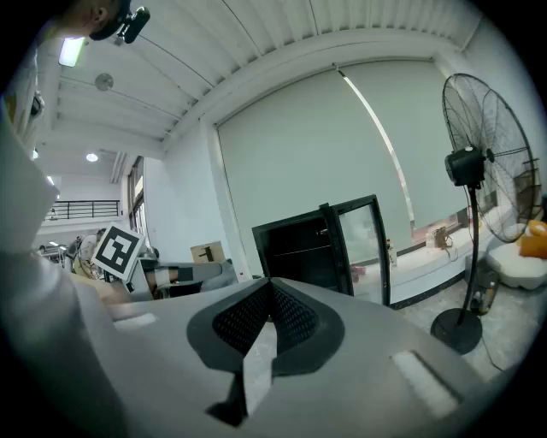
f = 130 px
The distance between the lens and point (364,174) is 92.6 cm.
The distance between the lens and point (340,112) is 93.4 cm.
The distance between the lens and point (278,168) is 120.6 cm.
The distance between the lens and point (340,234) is 44.0 cm.
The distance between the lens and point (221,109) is 132.5 cm.
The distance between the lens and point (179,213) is 157.3 cm.
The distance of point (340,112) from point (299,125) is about 41.6 cm.
